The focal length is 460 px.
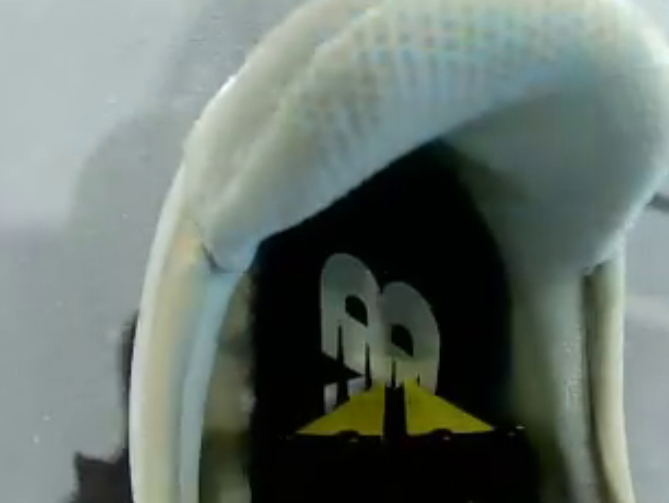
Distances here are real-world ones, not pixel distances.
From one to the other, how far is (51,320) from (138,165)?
5.8 centimetres

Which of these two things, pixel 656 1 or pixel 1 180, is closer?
pixel 1 180

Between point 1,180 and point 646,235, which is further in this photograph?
point 646,235

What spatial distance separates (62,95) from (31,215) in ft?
0.138

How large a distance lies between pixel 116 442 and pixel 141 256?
0.195ft

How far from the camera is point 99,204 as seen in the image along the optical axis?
0.441ft

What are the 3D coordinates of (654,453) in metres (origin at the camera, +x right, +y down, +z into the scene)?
(0.141, 0.097, 0.159)

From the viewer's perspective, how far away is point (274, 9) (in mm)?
153

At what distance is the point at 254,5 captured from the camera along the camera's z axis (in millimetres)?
151

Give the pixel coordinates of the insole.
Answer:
[381,333]

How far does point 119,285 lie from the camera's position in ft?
0.436

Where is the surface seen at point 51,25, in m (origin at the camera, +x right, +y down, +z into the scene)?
(-0.110, -0.081, 0.136)

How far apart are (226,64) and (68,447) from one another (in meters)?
0.138

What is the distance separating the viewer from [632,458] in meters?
0.157

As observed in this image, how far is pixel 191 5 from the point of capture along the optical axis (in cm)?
14.7

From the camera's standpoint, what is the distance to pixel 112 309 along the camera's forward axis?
132 mm

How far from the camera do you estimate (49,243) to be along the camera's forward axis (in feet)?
0.425

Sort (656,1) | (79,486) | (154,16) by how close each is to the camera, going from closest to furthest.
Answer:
(79,486), (154,16), (656,1)
